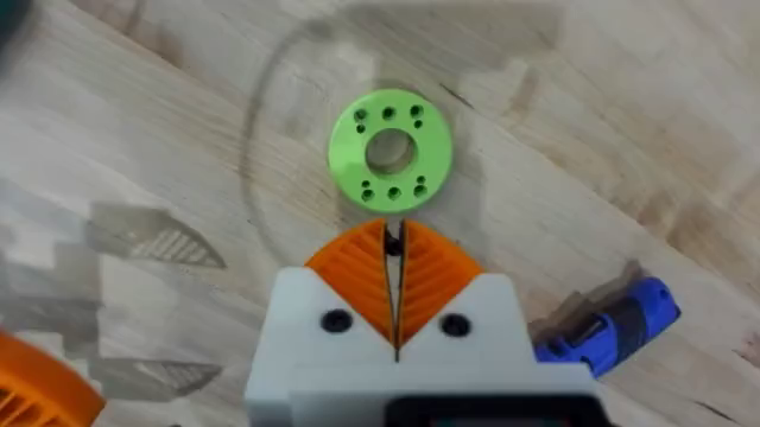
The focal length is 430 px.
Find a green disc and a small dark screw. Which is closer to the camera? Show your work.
Green disc: at (388, 191), depth ≈ 31.8 cm
Small dark screw: at (336, 322), depth ≈ 14.3 cm
Comparison: 14.3 < 31.8
Closer to the camera: small dark screw
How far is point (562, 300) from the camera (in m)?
0.376
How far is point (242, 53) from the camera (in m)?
0.296
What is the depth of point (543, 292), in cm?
37.2
